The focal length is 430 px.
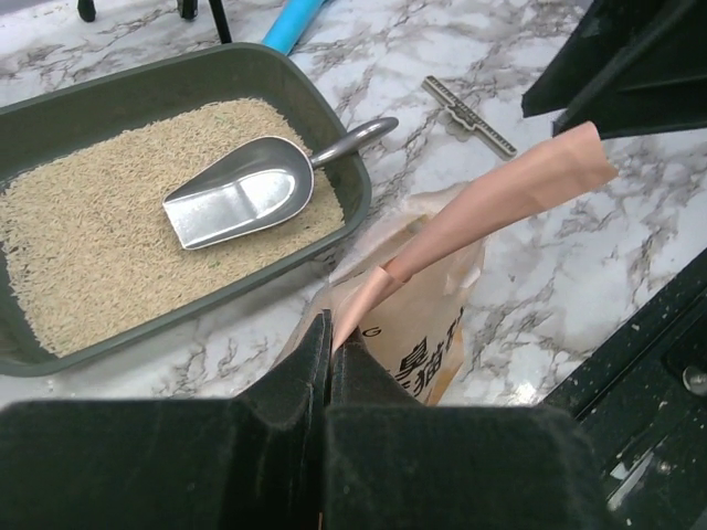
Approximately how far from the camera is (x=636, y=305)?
0.465 meters

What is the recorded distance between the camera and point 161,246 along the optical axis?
1.351 feet

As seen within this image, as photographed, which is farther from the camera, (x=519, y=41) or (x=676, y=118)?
(x=519, y=41)

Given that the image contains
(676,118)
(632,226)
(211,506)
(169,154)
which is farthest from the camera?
(632,226)

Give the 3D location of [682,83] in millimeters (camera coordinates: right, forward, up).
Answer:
(158, 207, 91)

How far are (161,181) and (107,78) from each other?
0.109 meters

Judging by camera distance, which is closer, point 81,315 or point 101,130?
point 81,315

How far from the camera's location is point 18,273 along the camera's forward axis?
1.279ft

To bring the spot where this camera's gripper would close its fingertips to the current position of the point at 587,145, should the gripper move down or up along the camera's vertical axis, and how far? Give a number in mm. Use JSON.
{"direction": "up", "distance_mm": 49}

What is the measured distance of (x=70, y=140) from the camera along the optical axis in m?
0.438

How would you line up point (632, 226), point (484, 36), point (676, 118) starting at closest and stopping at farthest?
point (676, 118) < point (632, 226) < point (484, 36)

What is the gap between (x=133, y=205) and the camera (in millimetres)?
419

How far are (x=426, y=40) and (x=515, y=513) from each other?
2.133 ft

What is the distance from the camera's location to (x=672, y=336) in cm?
45.6

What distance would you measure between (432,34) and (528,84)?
14.7cm

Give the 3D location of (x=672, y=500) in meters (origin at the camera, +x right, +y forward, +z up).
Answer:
(0.286, 0.388, -0.208)

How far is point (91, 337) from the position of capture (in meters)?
0.375

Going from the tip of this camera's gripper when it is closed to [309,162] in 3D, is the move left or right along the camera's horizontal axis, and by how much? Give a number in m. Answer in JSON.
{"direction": "left", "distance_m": 0.037}

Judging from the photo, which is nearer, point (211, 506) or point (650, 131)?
point (211, 506)

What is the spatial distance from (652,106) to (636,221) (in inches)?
13.68

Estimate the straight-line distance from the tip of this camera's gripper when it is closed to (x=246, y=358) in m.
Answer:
0.267

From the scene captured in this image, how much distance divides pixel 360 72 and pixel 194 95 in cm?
20.5

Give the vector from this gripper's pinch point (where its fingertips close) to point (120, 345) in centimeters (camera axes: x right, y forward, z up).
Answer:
(-17.2, 17.6, -3.8)

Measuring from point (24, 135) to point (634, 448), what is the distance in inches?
25.67

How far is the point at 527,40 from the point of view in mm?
609

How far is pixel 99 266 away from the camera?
15.72 inches

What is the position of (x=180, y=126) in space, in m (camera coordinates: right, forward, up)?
(-0.191, 0.468, 0.157)
